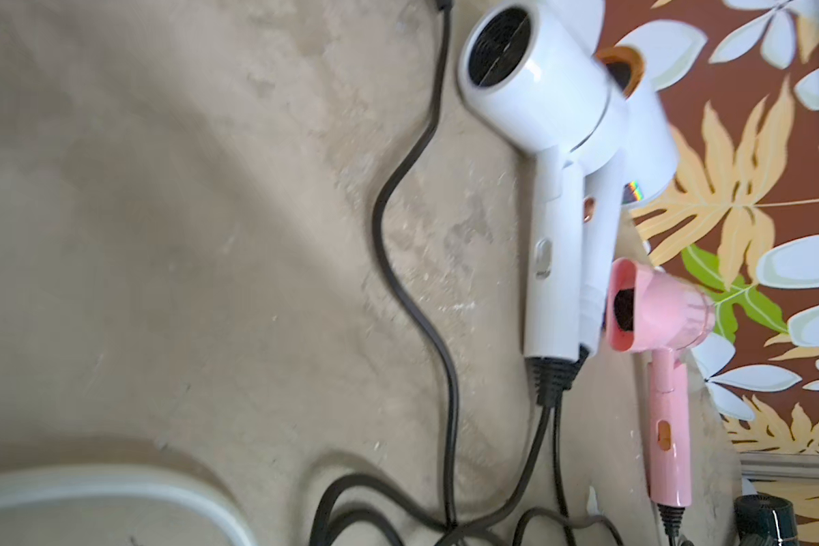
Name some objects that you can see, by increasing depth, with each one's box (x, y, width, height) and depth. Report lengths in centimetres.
1. white cylindrical object: [524, 148, 60, 213]; 29.0 cm
2. white cylindrical object: [579, 156, 46, 200]; 35.2 cm
3. pink hair dryer: [606, 258, 109, 250]; 36.6 cm
4. white cylindrical object: [603, 47, 75, 160]; 37.3 cm

